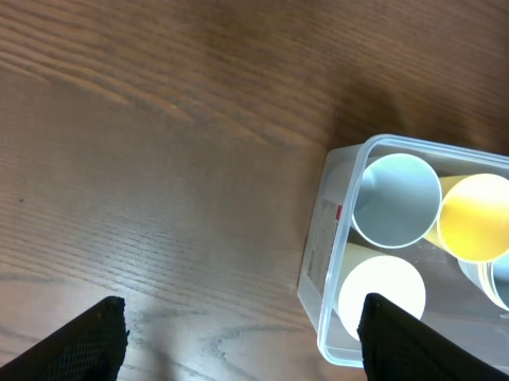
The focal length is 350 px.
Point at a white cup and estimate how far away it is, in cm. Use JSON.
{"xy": [397, 210], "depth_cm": 31.4}
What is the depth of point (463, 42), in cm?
35.8
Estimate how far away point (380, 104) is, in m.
0.354
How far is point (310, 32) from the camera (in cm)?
33.6
